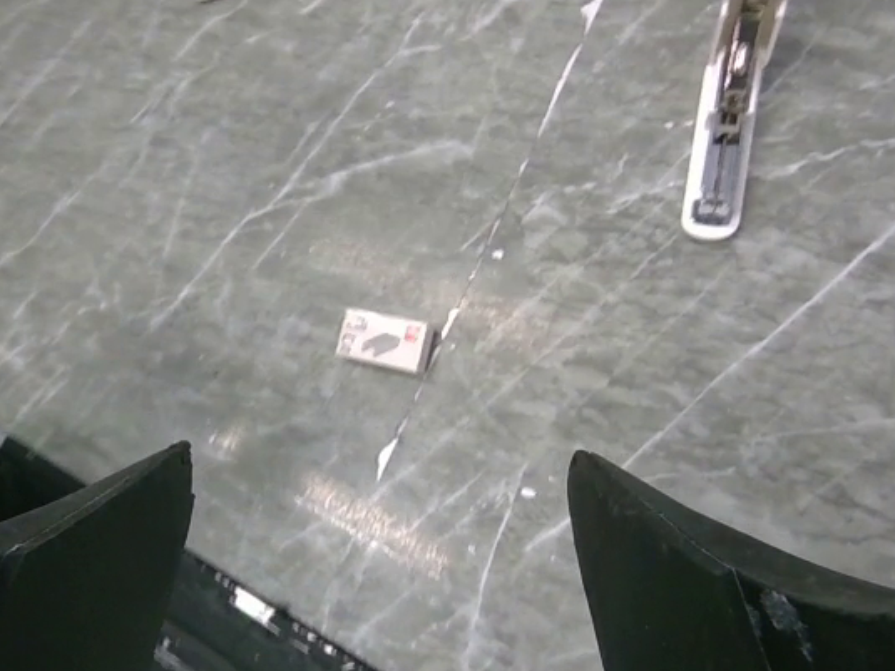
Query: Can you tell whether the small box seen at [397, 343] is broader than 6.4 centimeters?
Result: no
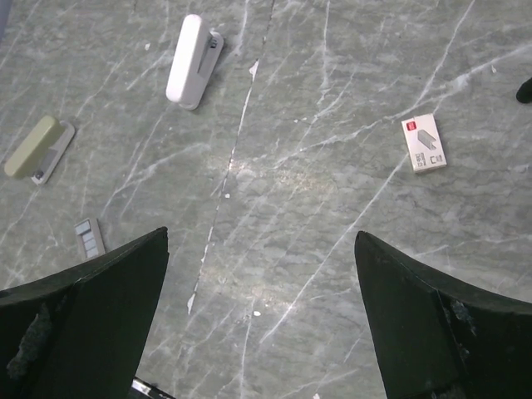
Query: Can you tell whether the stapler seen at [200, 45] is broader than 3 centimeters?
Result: yes
